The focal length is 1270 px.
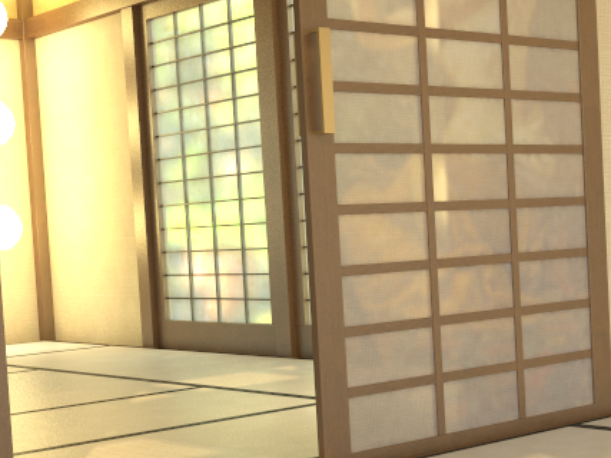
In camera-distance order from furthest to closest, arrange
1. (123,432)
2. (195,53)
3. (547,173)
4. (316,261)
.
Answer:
(195,53) → (123,432) → (547,173) → (316,261)

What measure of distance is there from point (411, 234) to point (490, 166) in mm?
417

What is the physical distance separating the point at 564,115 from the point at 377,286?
1.04m

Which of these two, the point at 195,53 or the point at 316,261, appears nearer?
the point at 316,261

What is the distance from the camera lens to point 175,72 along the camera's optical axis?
26.9 feet

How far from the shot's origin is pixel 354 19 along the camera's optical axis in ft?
12.5

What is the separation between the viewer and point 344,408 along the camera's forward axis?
3.72 metres

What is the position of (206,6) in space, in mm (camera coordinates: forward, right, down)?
(7895, -589, -1346)

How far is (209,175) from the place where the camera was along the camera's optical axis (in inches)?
313

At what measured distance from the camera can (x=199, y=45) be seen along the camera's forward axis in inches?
314

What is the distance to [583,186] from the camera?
174 inches

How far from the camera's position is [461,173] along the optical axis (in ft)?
13.3

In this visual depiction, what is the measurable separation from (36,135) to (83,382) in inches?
139

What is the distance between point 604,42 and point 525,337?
120cm

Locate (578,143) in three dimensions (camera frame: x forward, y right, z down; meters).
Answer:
(4.41, 0.96, -0.30)

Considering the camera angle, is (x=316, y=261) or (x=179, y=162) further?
(x=179, y=162)

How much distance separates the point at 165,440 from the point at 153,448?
6.7 inches

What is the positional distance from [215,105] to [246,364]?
1.75 meters

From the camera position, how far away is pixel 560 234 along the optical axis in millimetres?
4334

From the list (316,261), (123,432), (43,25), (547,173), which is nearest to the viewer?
(316,261)

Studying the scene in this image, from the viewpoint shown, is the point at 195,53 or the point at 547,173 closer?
the point at 547,173

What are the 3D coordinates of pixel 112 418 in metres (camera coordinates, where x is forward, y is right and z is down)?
(5.15, -0.77, 0.76)

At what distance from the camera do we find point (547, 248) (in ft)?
14.1
